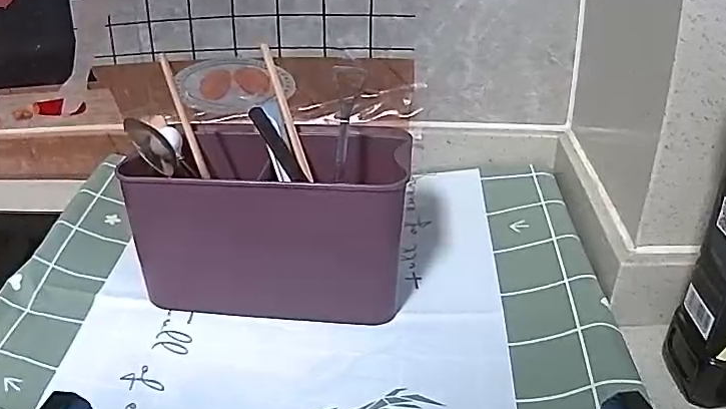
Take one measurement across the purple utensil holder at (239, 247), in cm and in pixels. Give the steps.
Real span ≈ 18.0 cm
Edges: (127, 207), (402, 227)
Span in the image = √((402 − 127)² + (227 − 207)²) = 276 px
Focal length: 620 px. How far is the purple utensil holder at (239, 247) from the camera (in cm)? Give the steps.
Distance from the camera = focal length × real span / span in the image = 620 × 18.0 / 276 = 40.4 cm
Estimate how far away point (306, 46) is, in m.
0.535
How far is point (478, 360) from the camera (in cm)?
38.4
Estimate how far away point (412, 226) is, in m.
0.514
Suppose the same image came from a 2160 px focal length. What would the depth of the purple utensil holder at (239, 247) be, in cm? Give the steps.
Distance from the camera = focal length × real span / span in the image = 2160 × 18.0 / 276 = 140.9 cm
